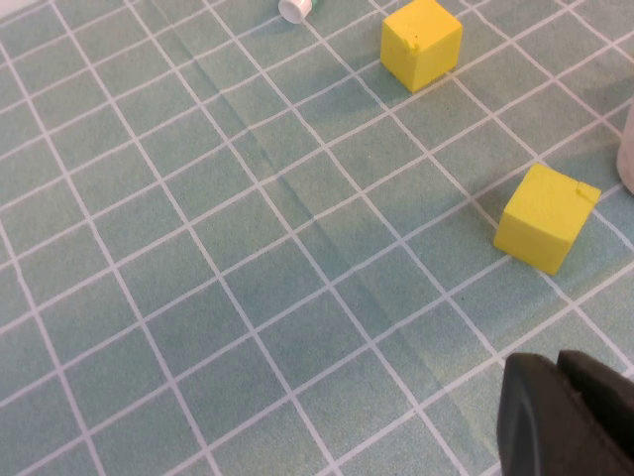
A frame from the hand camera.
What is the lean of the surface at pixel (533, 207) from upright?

89°

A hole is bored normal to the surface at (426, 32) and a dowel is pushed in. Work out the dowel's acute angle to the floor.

85°

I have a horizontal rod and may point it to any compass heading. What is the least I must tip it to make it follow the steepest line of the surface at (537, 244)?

90°

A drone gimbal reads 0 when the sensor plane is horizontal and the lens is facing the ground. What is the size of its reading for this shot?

30°

